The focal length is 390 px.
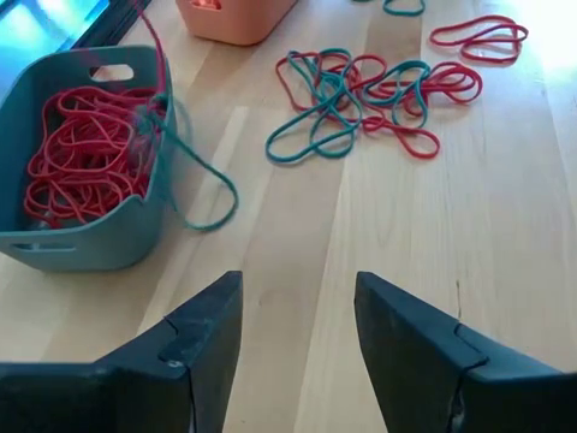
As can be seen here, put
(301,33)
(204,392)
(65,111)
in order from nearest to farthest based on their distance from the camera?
(204,392)
(65,111)
(301,33)

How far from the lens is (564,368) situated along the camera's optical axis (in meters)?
0.194

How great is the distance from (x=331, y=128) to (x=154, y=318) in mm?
183

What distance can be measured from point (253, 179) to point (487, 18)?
0.910 feet

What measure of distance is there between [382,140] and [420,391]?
9.33 inches

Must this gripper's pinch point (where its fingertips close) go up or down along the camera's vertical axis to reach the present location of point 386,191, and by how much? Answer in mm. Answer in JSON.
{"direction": "up", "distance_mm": 36}

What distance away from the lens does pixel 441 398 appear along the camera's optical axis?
6.4 centimetres

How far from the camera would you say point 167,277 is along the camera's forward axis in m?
0.230

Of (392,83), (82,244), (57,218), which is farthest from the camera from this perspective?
(392,83)

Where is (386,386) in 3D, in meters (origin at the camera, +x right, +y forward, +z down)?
(0.021, 0.083, 0.036)

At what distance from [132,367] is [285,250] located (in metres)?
0.184

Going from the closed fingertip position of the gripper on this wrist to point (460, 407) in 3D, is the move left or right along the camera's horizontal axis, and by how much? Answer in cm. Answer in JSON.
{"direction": "right", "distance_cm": 2.2}

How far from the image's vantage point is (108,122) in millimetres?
265

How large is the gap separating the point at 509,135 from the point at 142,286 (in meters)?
0.269

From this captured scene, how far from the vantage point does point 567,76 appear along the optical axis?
0.317 metres

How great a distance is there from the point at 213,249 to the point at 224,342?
16.6cm

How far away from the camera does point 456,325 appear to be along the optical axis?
75 millimetres

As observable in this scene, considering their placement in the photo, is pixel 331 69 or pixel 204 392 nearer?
pixel 204 392

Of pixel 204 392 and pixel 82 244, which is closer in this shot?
pixel 204 392

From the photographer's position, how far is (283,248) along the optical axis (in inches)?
9.40

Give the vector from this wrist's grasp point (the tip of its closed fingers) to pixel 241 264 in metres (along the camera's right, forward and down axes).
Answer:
(-0.032, 0.124, 0.008)

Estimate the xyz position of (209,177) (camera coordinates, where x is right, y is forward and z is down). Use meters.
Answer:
(-0.056, 0.273, -0.028)

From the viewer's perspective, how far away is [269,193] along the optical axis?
0.863ft

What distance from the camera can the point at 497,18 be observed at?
1.205 ft

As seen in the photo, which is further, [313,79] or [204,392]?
[313,79]

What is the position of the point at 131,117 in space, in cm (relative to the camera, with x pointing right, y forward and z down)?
(-10.8, 26.2, -6.8)

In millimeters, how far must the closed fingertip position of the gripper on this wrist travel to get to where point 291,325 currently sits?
109
